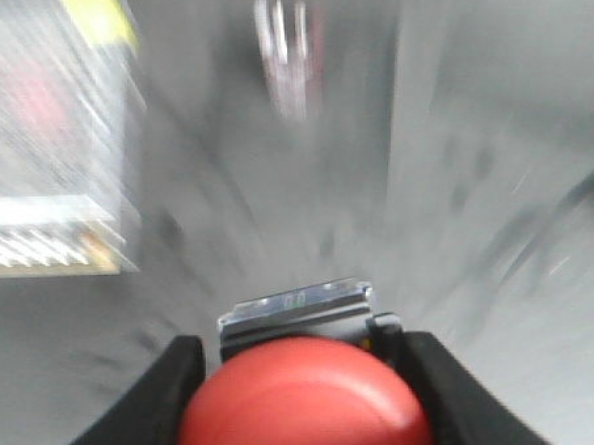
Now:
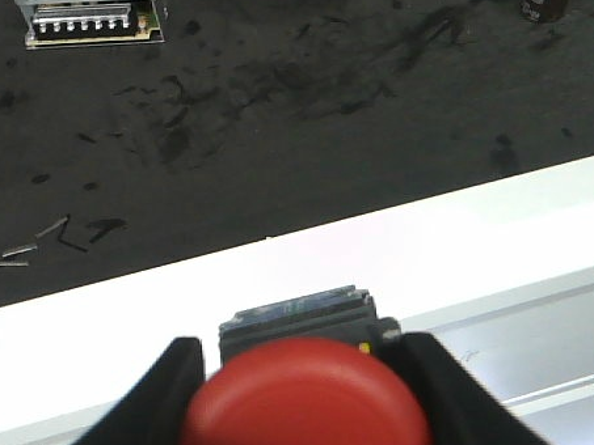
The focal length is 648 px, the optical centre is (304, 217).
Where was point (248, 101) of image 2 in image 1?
hidden
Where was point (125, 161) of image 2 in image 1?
out of view
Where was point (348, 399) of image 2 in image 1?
moved
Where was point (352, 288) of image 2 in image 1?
moved
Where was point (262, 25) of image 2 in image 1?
[269, 232]
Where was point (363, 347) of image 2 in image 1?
moved
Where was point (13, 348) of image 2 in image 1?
out of view
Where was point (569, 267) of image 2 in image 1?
out of view
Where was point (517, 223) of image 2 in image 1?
out of view
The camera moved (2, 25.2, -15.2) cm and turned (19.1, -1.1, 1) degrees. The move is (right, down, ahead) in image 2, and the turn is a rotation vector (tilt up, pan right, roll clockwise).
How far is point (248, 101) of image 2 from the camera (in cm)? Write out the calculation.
In image 1: hidden, so can't triangulate
Estimated depth ≈ 41.5 cm
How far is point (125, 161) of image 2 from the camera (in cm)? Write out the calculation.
In image 1: out of view, so can't triangulate
Estimated depth ≈ 39.0 cm
